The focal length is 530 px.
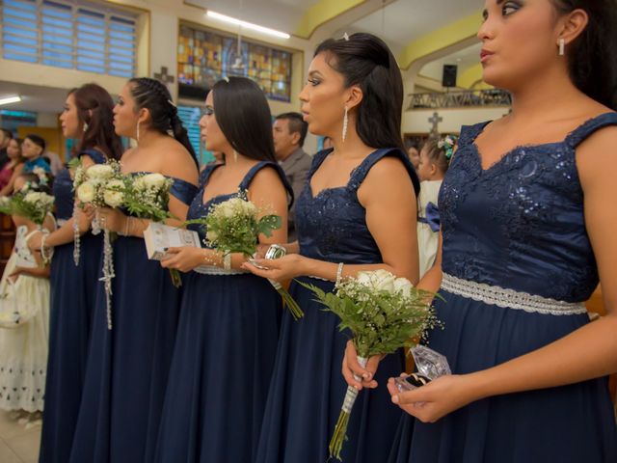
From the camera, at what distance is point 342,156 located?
1.89 m

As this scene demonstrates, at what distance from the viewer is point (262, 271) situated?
1.73m

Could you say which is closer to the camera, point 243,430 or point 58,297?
point 243,430

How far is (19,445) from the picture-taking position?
3.20 metres

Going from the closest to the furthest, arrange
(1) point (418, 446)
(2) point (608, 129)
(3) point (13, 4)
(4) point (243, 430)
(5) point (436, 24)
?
1. (2) point (608, 129)
2. (1) point (418, 446)
3. (4) point (243, 430)
4. (3) point (13, 4)
5. (5) point (436, 24)

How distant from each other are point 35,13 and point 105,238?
22.2ft

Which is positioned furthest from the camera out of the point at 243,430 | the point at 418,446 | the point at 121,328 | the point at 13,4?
the point at 13,4

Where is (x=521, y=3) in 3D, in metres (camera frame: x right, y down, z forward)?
(0.44, -0.47, 1.11)

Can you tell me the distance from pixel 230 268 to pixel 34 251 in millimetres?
1851

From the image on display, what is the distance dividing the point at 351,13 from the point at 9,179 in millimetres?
6775

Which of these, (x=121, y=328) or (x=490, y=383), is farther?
(x=121, y=328)

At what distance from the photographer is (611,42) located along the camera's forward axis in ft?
3.65

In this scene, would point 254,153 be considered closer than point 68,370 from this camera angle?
Yes

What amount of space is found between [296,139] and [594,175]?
13.8 ft

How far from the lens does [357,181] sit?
1.71 metres

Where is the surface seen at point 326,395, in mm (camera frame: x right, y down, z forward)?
(56, 521, 1690)

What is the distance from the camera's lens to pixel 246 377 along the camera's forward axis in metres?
2.17

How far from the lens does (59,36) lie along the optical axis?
7.93m

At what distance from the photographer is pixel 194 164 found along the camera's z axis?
2.84m

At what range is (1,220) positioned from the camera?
549cm

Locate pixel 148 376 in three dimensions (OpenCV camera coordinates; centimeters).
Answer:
(-76, 70, 256)

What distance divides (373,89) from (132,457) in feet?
6.47

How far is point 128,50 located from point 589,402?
892 centimetres
